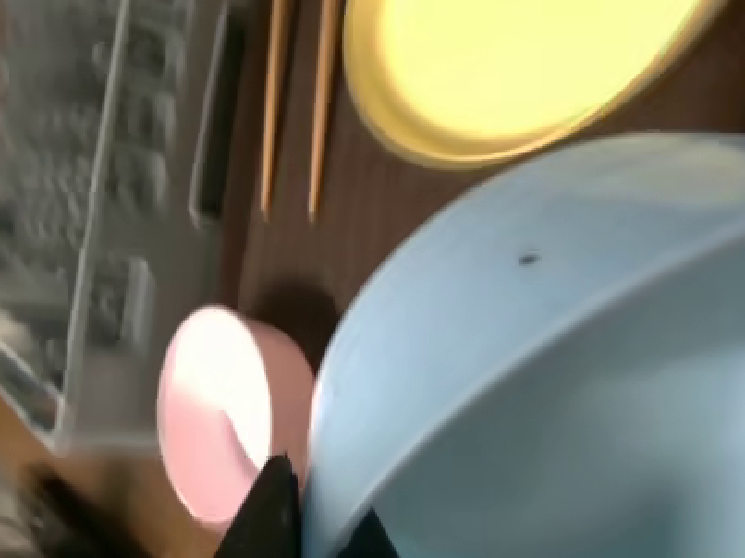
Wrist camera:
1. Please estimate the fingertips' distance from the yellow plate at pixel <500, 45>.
24.2 cm
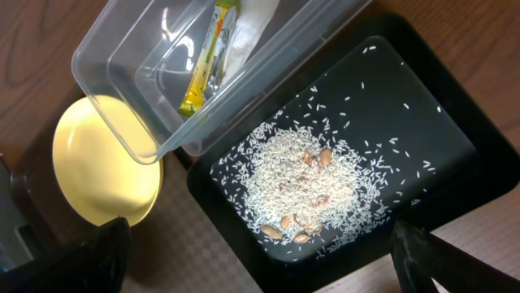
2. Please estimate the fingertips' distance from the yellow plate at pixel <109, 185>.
35.9 cm
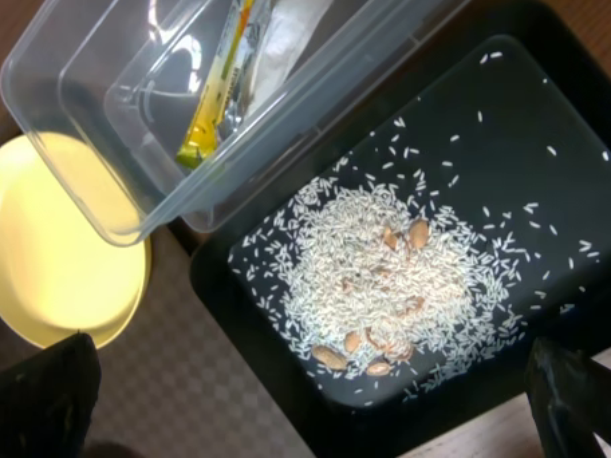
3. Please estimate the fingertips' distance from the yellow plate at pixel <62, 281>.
35.9 cm
